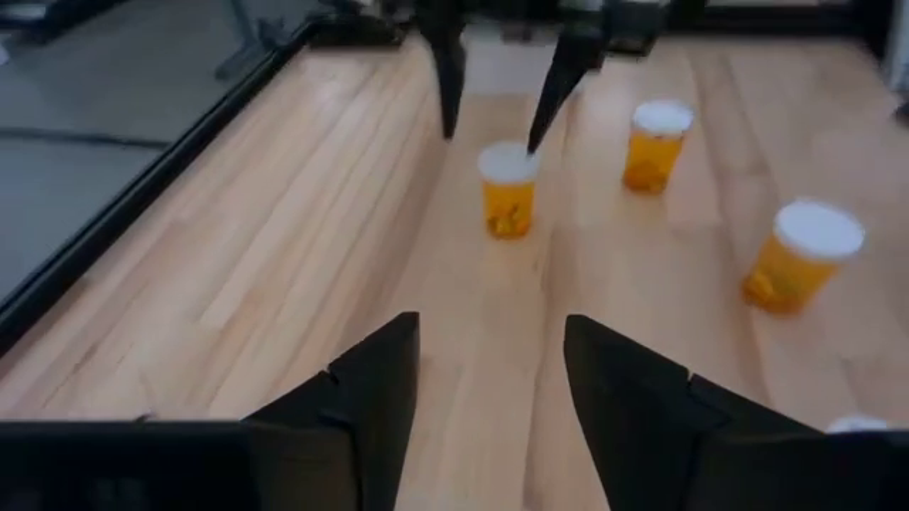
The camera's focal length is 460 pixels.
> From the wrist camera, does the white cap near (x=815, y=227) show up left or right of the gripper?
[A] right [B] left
A
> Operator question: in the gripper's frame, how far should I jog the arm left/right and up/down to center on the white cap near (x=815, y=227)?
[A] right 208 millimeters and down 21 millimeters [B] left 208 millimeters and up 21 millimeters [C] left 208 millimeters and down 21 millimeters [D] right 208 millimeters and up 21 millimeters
A
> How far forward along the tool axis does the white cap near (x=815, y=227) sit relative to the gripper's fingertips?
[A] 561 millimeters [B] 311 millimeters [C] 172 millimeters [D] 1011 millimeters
C
